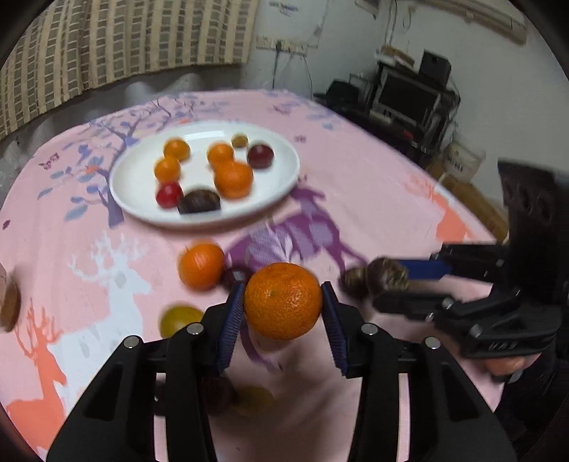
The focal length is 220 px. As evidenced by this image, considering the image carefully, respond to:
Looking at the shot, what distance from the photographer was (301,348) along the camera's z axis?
0.504ft

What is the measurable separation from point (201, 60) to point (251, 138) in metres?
0.713

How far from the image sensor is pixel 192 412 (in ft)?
0.129

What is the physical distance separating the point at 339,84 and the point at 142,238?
4.348 feet

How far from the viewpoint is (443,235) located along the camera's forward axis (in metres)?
0.275

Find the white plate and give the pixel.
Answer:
(149,209)

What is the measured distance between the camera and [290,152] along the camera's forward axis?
29.7 cm

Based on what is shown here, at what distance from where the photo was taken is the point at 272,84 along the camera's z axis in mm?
1049

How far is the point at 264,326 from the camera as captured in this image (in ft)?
0.344

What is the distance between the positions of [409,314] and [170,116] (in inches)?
22.11

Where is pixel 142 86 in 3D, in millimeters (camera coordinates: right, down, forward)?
(-647, -687, 687)

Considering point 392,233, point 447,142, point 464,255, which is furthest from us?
point 447,142

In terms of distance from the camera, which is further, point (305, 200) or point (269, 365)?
point (305, 200)

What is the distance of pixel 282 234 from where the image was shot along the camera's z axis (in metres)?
0.230

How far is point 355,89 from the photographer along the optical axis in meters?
1.041

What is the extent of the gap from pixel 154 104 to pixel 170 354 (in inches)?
25.82

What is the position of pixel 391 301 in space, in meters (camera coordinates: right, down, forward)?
(0.069, 0.042, 0.120)

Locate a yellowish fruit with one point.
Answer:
(180, 321)

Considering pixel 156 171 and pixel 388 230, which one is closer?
pixel 156 171
